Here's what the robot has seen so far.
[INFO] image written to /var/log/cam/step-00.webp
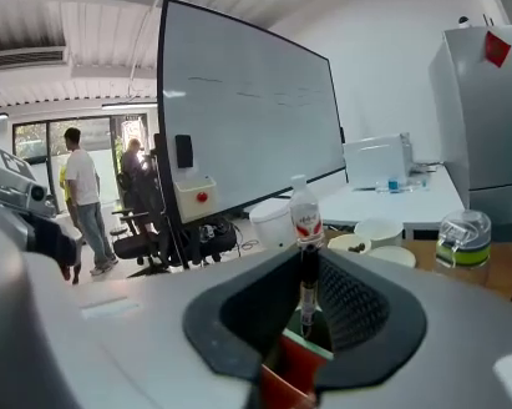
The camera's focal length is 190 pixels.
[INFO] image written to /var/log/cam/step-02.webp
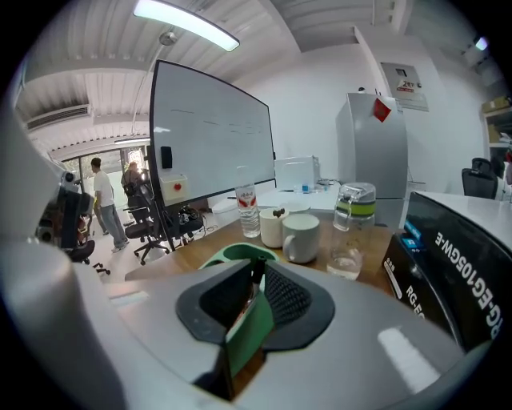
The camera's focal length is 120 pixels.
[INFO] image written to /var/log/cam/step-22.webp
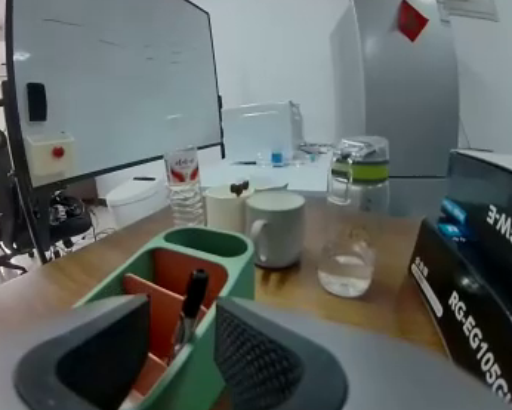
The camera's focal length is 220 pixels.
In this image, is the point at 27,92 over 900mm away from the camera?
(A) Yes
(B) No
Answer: (B) No
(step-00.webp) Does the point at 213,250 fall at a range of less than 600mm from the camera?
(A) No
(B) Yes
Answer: (A) No
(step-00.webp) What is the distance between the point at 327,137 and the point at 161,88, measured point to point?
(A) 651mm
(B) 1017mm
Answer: (B) 1017mm
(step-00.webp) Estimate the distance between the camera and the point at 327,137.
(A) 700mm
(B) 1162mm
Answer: (B) 1162mm
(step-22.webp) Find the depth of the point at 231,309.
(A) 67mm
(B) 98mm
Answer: (B) 98mm
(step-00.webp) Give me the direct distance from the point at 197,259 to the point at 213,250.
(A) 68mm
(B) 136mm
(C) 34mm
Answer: (B) 136mm
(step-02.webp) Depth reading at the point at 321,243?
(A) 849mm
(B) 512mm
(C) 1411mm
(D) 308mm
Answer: (D) 308mm
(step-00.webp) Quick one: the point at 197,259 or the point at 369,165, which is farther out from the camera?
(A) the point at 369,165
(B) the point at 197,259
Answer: (B) the point at 197,259
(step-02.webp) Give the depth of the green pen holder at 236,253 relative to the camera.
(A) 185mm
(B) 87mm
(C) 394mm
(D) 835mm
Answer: (A) 185mm
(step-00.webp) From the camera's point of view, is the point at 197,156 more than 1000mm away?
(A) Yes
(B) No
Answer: (B) No
